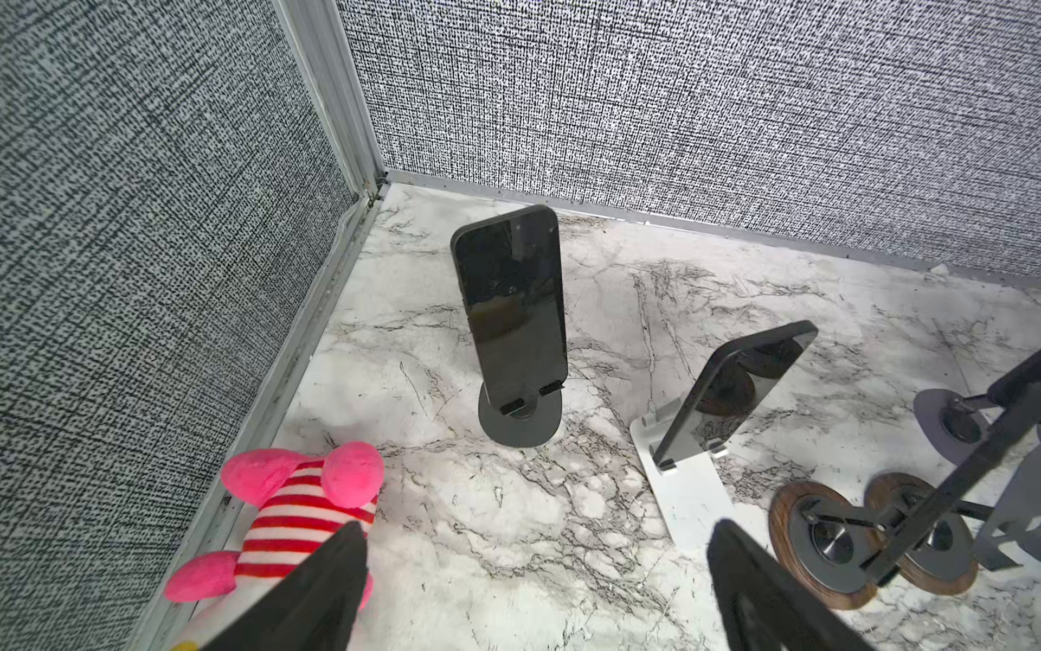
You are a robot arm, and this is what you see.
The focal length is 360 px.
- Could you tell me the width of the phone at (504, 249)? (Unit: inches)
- 2.8 inches.
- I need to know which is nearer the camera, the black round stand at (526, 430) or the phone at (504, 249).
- The phone.
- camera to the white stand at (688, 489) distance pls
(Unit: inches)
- 13.0 inches.
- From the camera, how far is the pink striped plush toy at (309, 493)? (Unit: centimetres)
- 25.0 centimetres.
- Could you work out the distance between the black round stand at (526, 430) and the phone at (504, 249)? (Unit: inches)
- 7.2 inches.
